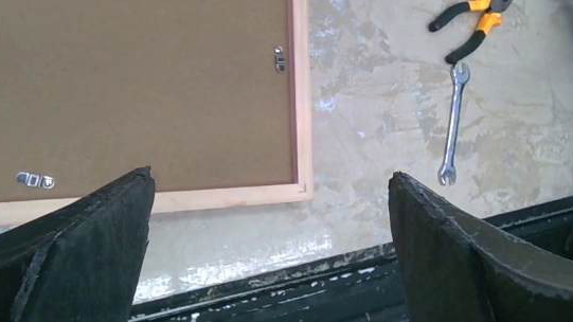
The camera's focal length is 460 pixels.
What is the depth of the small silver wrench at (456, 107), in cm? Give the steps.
True size: about 13.7 cm
Edges: (446, 185), (462, 63)
Size in pixels = sqrt((462 - 446)^2 + (185 - 63)^2) = 123 px
Depth = focal length * true size / size in pixels = 460 * 13.7 / 123 = 51.2 cm
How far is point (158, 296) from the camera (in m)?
0.35
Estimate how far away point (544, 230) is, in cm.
54.5
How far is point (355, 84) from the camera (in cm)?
44.4
